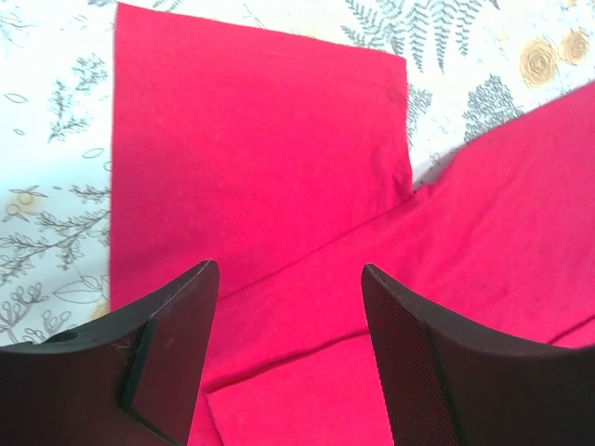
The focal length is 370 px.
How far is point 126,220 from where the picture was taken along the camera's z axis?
214 millimetres

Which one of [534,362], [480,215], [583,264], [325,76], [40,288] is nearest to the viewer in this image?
[534,362]

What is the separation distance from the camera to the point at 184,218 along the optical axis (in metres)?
0.223

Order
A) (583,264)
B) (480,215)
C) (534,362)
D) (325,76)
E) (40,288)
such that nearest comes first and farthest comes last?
(534,362) < (40,288) < (325,76) < (480,215) < (583,264)

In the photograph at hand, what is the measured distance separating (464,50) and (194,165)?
210mm

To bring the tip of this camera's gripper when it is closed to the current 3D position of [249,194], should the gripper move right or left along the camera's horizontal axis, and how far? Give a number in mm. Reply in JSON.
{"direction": "left", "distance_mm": 24}

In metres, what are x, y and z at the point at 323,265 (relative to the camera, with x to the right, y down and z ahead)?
(0.023, 0.027, 0.253)

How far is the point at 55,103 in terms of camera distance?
19.7 cm

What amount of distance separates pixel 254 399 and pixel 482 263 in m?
0.206

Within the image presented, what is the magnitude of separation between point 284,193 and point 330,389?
0.147 metres

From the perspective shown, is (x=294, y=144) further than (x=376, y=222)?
No

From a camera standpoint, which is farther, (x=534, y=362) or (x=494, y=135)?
(x=494, y=135)

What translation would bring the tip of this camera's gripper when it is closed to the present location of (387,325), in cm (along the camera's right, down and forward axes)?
(3.0, 1.1, -4.2)

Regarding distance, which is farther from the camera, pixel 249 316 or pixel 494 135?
pixel 494 135

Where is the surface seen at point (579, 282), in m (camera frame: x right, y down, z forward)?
(0.264, 0.051, 0.329)

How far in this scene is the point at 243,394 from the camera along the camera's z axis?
9.76 inches

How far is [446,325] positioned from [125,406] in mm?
70

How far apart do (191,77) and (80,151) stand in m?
0.076

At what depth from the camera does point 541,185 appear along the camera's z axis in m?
0.299

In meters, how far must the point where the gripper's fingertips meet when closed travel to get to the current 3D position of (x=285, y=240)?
0.094

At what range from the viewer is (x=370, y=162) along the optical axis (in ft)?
0.825

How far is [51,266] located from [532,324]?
0.375 m

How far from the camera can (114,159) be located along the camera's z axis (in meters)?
0.208

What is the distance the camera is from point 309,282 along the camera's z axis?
252 mm

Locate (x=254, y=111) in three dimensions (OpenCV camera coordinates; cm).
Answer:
(-2.2, -7.1, 22.6)

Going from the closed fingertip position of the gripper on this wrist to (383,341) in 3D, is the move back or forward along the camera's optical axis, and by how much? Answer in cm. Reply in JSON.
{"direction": "back", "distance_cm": 3.7}

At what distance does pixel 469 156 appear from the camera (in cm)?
27.2
